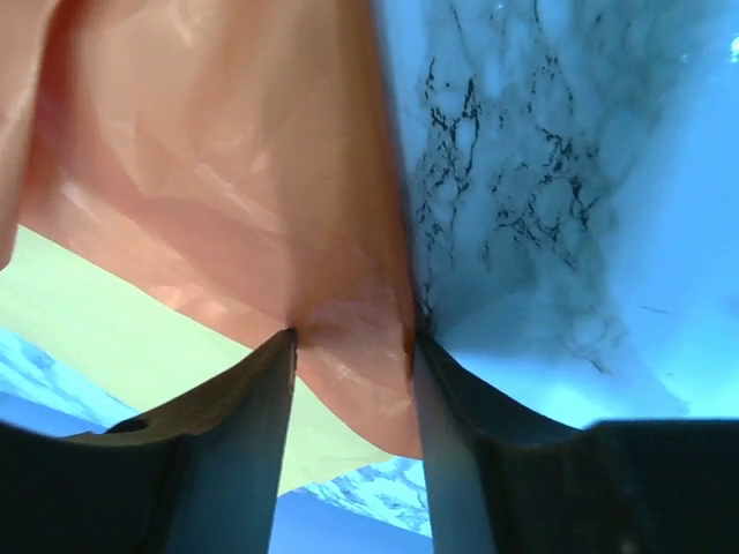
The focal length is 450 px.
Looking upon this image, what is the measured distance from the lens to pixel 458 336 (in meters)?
0.144

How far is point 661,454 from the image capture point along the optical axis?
3.2cm

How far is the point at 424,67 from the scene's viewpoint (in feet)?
0.278

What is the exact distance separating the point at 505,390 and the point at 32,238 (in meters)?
0.205

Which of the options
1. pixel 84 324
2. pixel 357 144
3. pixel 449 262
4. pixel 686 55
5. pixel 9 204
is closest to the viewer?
pixel 686 55

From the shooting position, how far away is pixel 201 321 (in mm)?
175

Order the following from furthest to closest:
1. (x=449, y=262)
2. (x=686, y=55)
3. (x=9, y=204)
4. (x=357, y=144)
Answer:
(x=9, y=204) > (x=449, y=262) > (x=357, y=144) > (x=686, y=55)

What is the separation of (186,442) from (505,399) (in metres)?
0.058

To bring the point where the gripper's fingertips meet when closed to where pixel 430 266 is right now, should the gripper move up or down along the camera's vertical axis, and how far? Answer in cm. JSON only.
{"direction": "up", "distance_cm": 2.3}

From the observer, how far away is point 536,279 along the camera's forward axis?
114 millimetres

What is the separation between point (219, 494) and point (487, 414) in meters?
0.048

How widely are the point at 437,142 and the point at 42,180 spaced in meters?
0.133

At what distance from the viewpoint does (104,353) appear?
28.5cm

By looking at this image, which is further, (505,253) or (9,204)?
(9,204)

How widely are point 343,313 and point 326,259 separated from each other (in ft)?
0.074

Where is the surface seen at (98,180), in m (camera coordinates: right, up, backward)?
(-0.084, 0.031, -0.138)

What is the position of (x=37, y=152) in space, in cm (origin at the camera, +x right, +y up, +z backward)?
(-10.4, 4.0, -13.8)

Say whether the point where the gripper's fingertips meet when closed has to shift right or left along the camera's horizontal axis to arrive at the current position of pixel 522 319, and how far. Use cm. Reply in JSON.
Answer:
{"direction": "right", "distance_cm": 4.8}

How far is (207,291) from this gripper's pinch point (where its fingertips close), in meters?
0.056

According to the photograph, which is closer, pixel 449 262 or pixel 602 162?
pixel 602 162

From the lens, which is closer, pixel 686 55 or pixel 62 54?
pixel 686 55

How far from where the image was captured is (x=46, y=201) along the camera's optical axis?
0.154 metres

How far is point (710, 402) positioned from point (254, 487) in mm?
123

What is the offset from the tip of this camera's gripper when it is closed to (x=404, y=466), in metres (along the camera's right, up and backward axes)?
(0.024, -0.081, -0.095)

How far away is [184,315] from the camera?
6.95 inches

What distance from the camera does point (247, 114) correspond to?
0.100m

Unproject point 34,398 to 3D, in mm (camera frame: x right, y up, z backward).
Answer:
(-387, -133, -510)
